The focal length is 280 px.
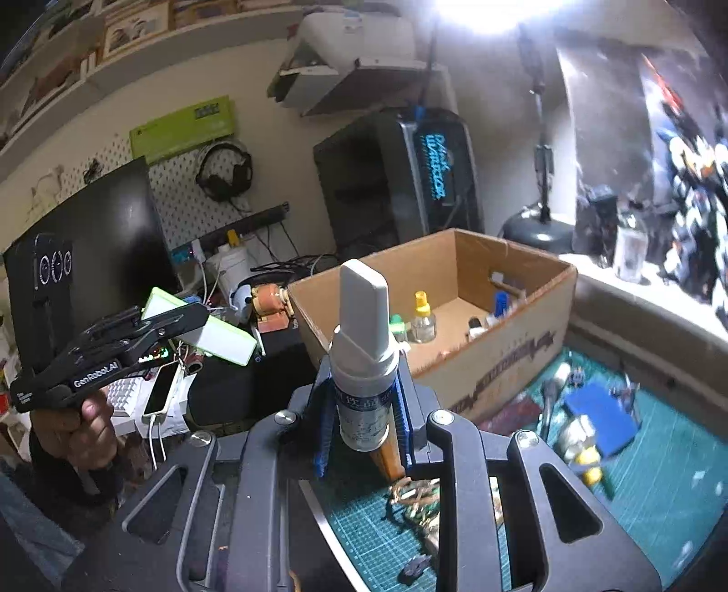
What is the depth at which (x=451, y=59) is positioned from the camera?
0.464m

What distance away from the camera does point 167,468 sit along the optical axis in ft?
0.168

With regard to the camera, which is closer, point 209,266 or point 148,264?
point 148,264

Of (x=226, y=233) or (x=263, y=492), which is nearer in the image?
(x=263, y=492)

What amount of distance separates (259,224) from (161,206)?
0.379 meters

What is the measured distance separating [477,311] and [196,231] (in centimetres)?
90.5

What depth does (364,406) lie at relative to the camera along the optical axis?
0.098 metres

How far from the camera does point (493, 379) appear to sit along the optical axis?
0.899 feet

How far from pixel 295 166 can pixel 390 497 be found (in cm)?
95.8

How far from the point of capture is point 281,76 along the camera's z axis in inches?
18.28

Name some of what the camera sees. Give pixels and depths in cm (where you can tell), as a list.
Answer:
- green box [204,330]: 18.7 cm
- white pump bottle [363,346]: 8.8 cm
- phone [161,394]: 46.3 cm
- green cutting mat [659,478]
- cardboard box [500,364]: 27.0 cm
- blue block [600,419]

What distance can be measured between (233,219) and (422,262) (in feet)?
2.302

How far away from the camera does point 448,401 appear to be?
244 millimetres

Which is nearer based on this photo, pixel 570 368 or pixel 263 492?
pixel 263 492

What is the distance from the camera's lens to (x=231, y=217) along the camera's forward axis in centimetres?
87.8

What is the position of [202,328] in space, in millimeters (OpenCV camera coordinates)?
(-119, 26, 185)

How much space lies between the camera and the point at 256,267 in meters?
0.932

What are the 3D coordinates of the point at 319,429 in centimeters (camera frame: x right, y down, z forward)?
(-1.3, 4.2, 7.9)
